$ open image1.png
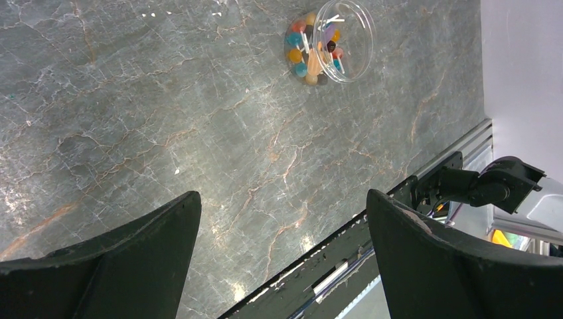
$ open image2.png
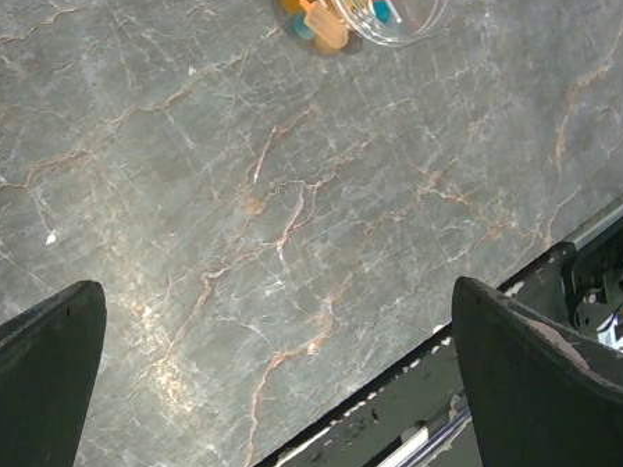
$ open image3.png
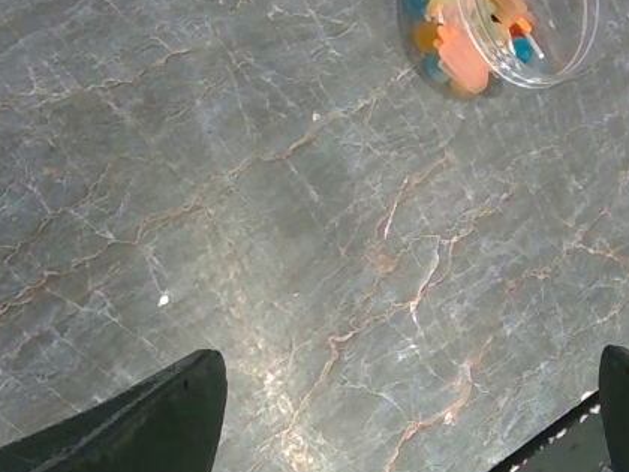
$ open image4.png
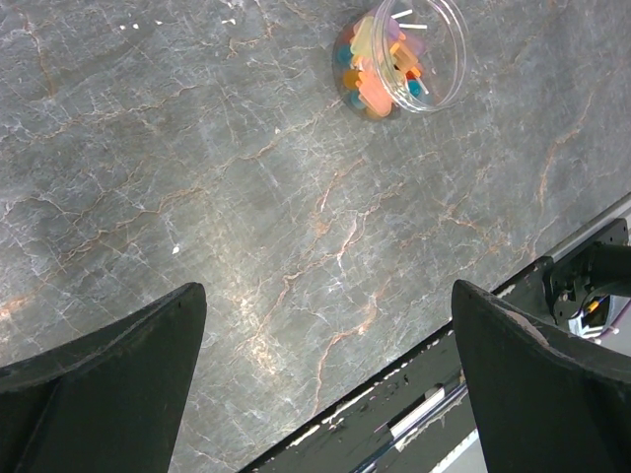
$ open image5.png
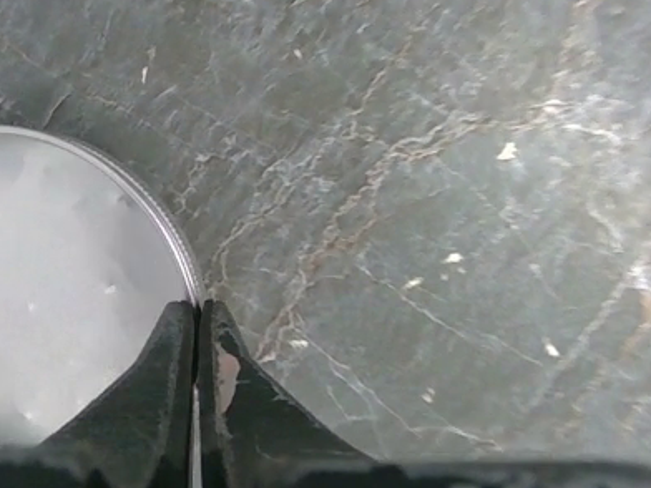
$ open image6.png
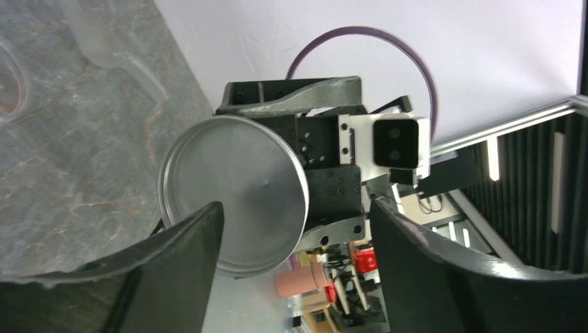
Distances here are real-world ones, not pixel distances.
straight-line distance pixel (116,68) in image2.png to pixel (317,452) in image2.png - 24.4 cm
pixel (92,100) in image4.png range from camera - 23.9 cm
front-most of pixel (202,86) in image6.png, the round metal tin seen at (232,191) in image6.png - the round metal tin seen at (232,191) in image6.png
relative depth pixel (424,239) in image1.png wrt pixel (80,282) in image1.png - 2.5 cm
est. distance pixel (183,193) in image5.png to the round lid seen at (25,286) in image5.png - 4.1 cm
